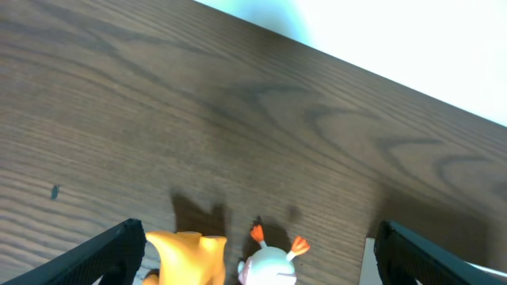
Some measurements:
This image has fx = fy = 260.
forward reach from fingertips to the yellow toy at [191, 252] = 3.5 inches
hand lateral shift for the yellow toy at [191, 252] = Left by 2.2 inches
the yellow toy at [191, 252] vertical displacement from fingertip boresight, wrist camera = Down by 4.5 inches
